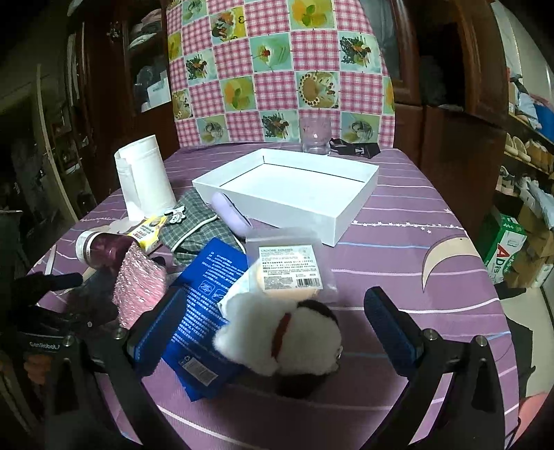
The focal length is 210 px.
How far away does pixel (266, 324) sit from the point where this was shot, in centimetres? 12.3 cm
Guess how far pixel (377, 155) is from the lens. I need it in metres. 0.486 m
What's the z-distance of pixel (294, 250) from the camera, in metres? 0.180 m
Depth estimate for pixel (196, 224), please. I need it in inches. 8.7 in
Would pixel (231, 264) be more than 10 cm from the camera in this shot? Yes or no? yes
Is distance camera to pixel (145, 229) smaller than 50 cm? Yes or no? yes
